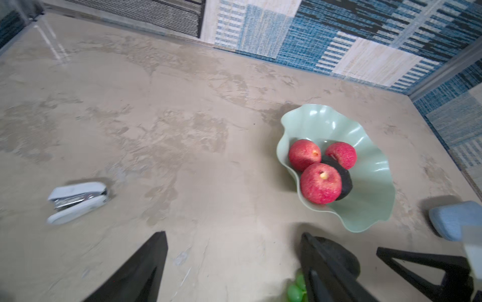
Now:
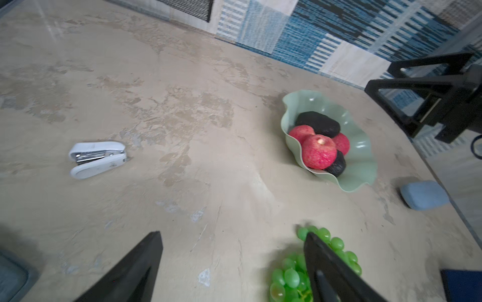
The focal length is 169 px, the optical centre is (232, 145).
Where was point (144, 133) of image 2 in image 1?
[130, 166]
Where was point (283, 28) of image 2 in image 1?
[286, 31]
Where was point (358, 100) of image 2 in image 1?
[379, 103]
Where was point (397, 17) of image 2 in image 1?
[426, 5]
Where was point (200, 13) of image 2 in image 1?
[189, 30]
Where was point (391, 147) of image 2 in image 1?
[419, 159]
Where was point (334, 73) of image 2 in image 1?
[350, 73]
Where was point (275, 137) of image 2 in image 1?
[274, 160]
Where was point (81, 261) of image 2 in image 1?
out of view
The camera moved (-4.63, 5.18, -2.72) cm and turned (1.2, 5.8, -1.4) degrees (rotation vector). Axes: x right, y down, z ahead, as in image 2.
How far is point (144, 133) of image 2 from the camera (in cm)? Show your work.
Match in image 1: (130, 166)
Lens distortion: small
With the camera's turn undone = (130, 166) rotated by (-1.2, -5.8, 1.4) degrees = (104, 168)
Parallax in x = 104 − 144 = -40 px
Pixels from centre = 104 − 232 = -128 px
Depth = (focal length × move right − pixels from centre × move ahead) / parallax = (169 × (-4.63) − (-128) × (-2.72)) / (-40) = (-782.47 − 348.16) / (-40) = -1130.63 / (-40) = 28.3 cm
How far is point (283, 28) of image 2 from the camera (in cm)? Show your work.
Match in image 1: (286, 31)
Lens distortion: small, but non-square pixels can throw off triangulation
Estimated depth ≈ 52.6 cm
